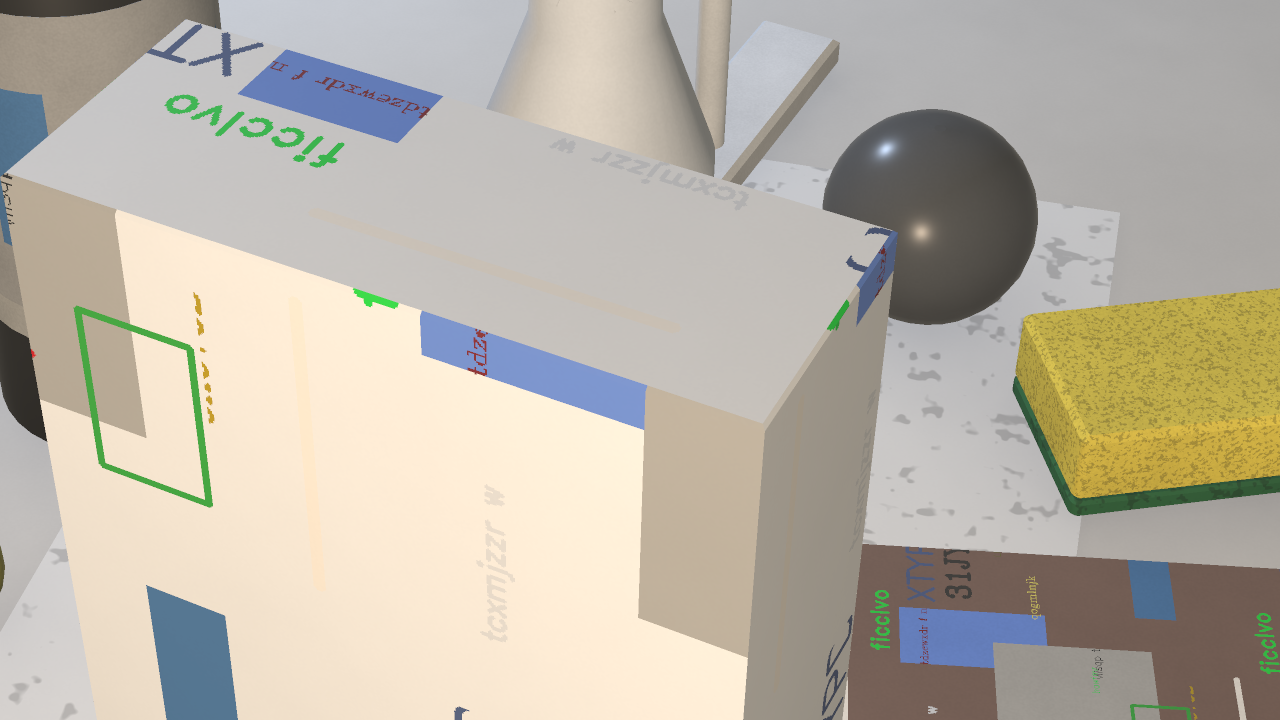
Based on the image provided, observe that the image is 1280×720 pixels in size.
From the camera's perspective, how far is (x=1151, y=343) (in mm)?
722

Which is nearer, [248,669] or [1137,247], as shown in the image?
[248,669]

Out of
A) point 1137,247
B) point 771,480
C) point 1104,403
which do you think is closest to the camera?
point 771,480

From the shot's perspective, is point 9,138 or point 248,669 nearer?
point 248,669

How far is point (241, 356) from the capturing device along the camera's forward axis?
1.530 feet

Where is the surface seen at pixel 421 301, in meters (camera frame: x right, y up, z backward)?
(-0.039, 0.010, -0.440)

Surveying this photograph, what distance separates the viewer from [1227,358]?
28.27 inches

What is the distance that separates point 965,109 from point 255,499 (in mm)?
440

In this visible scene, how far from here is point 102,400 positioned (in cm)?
49.4

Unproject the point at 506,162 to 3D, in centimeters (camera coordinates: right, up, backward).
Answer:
(-2.6, 3.8, -47.3)

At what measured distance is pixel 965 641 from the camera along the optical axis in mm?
627

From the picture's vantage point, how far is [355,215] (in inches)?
18.06

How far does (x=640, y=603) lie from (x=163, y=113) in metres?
0.135

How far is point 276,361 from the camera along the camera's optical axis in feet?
1.518

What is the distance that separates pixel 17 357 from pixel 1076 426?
0.996 feet

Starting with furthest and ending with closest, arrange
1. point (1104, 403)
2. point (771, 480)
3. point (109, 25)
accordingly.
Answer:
point (1104, 403)
point (109, 25)
point (771, 480)

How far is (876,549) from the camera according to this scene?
651 millimetres

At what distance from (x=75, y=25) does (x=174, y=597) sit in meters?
0.176

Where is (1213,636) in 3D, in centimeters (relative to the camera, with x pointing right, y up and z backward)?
(14.7, -7.1, -63.0)

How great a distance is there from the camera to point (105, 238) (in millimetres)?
464

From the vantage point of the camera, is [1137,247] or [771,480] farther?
[1137,247]

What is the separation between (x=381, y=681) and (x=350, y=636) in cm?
1.2

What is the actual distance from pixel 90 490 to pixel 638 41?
0.163 metres
